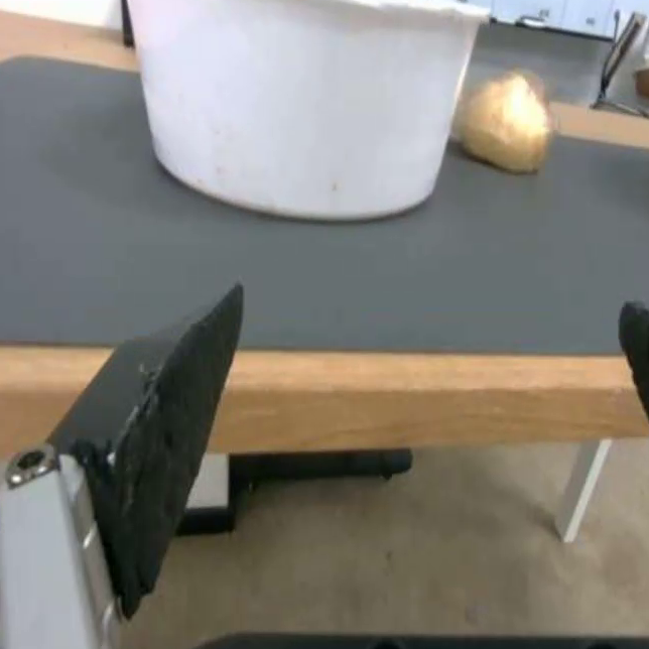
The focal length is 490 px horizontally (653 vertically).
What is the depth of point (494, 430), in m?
0.218
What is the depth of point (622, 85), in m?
2.096
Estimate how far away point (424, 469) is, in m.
1.318
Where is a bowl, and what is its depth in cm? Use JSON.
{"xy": [301, 103], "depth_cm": 25.2}
